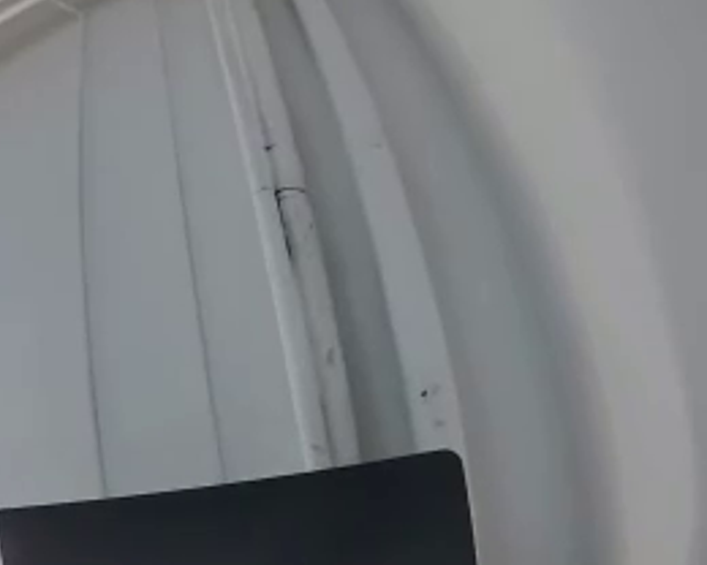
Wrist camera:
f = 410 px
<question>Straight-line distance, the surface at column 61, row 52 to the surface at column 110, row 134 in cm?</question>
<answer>57.8 cm</answer>
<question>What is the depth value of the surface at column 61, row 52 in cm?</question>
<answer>124.3 cm</answer>
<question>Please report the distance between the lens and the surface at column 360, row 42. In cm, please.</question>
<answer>111.7 cm</answer>
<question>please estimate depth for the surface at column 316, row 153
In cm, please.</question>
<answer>98.8 cm</answer>
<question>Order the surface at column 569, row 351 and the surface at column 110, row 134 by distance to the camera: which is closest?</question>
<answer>The surface at column 569, row 351</answer>
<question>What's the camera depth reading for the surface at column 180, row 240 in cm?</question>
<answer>92.8 cm</answer>
